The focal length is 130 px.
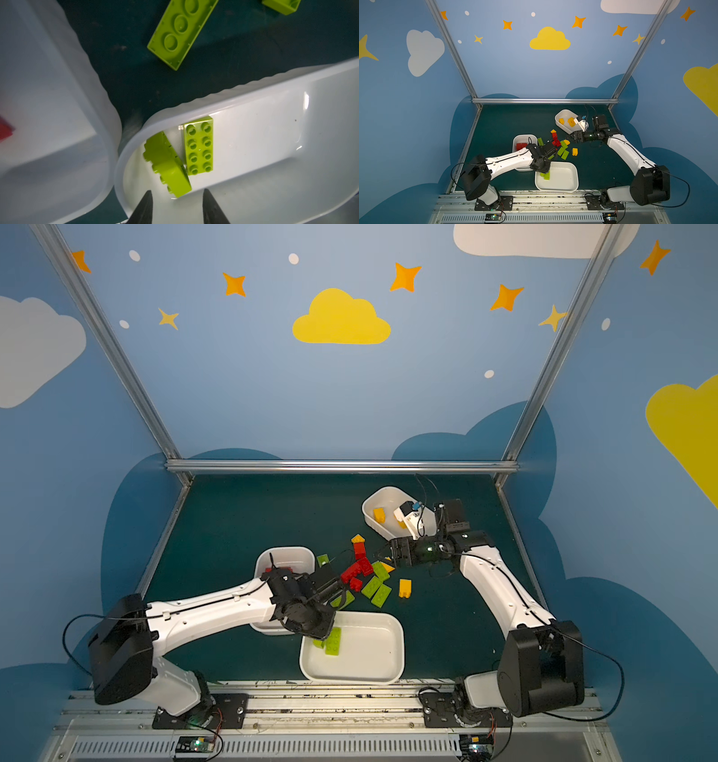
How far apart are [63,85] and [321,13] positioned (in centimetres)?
26.7

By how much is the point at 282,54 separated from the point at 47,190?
0.981ft

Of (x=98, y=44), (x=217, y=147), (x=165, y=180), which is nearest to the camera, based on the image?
(x=98, y=44)

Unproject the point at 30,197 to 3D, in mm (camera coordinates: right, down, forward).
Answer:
(-158, 77, 134)

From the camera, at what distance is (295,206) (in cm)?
15.6

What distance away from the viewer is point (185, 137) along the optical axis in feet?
0.440

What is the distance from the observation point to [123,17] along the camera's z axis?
0.109 m

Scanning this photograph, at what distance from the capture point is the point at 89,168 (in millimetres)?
147

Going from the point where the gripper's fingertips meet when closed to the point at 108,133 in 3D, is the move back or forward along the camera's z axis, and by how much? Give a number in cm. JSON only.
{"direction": "back", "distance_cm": 1.7}

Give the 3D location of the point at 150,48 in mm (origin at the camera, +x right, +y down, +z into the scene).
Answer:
(-24, -59, 109)

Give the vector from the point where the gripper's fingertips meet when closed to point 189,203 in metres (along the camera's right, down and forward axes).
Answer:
(0.018, 0.063, 0.090)

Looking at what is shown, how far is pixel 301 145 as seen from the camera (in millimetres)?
179

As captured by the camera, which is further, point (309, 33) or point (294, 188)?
point (294, 188)

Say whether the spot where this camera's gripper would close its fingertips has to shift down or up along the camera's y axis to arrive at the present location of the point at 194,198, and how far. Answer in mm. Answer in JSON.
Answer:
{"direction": "down", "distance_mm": 57}

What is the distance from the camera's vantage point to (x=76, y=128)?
0.436ft

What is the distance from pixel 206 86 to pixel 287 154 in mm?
162

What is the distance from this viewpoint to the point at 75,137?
136 mm

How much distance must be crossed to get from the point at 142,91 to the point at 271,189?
20.9 centimetres

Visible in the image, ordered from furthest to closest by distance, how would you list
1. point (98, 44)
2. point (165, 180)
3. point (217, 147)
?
point (217, 147)
point (165, 180)
point (98, 44)

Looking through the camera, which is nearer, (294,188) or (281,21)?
(281,21)

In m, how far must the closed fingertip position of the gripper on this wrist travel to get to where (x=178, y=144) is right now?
0.062

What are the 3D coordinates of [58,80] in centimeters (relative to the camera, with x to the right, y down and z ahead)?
(-10.9, -3.4, 11.5)

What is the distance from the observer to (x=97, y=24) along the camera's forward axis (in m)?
0.108

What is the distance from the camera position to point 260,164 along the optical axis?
0.187m

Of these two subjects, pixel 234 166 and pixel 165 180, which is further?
pixel 234 166

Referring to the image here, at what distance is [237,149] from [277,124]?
61 mm

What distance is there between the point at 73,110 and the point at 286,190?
0.273 meters
